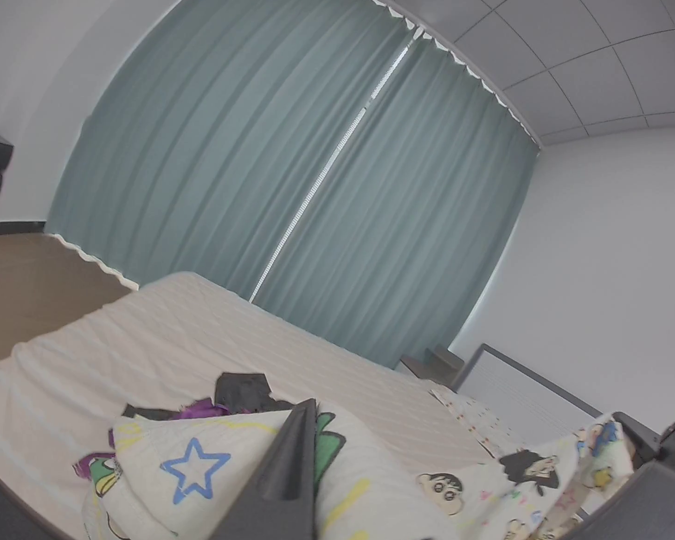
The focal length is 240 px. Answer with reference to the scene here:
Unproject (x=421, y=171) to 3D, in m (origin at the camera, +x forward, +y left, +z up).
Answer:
(1.617, -0.606, 0.701)

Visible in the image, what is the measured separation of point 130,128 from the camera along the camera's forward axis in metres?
1.09

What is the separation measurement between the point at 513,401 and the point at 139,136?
2897mm

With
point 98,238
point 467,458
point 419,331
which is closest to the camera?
point 467,458

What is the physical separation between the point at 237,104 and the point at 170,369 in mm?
1528

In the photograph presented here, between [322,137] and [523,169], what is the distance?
6.251ft

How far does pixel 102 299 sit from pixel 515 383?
2537 mm

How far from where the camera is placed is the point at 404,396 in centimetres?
107.8

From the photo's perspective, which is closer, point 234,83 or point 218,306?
point 218,306

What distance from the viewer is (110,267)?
118.8 centimetres

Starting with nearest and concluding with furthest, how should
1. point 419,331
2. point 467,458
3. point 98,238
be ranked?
point 467,458 < point 98,238 < point 419,331

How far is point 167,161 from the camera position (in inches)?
47.34

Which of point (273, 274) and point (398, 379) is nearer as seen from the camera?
point (398, 379)

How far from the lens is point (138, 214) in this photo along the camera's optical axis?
3.933 feet

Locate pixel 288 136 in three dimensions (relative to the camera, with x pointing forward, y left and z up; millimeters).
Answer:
(1364, 292, 830)

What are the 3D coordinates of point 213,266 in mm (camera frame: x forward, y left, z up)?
(1364, 763, 27)

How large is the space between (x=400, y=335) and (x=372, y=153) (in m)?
1.32

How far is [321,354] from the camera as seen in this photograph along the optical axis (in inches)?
41.38

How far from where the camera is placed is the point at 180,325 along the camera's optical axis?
60.8 cm

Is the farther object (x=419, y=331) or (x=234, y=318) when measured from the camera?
(x=419, y=331)

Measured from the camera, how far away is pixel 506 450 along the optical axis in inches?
31.35

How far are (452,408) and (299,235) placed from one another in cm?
136.2

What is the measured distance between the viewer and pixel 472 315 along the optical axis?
74.91 inches
